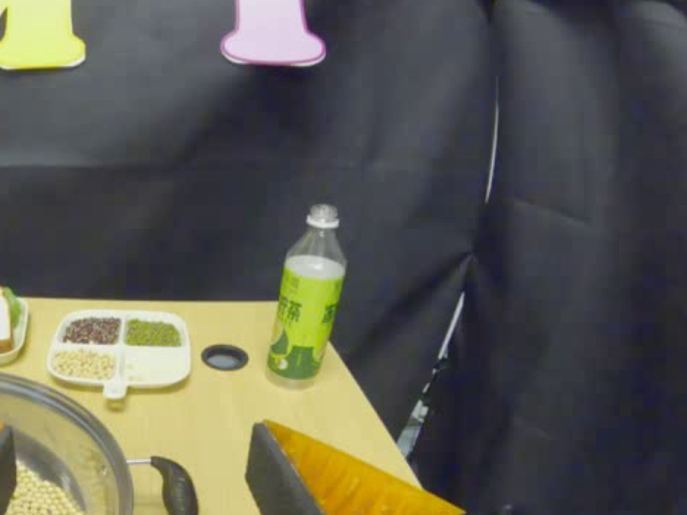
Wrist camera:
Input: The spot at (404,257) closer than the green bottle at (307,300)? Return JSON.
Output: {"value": false}
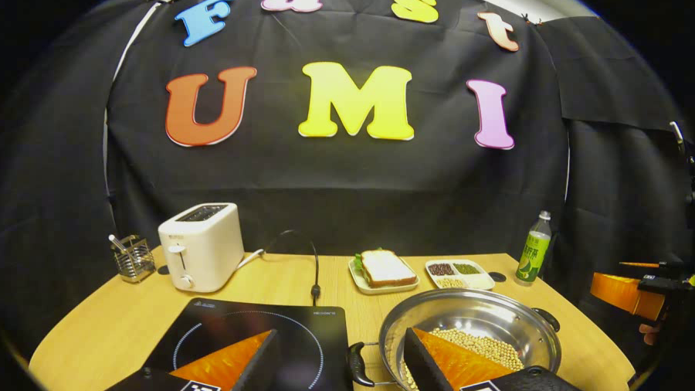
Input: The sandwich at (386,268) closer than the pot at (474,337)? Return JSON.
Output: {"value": false}
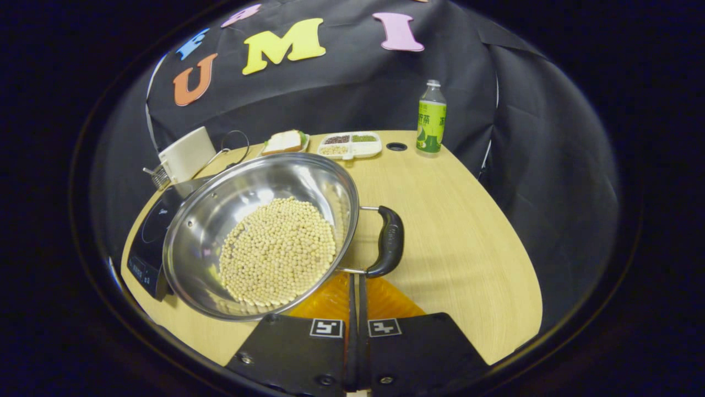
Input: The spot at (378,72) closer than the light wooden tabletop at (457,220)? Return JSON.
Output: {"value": false}
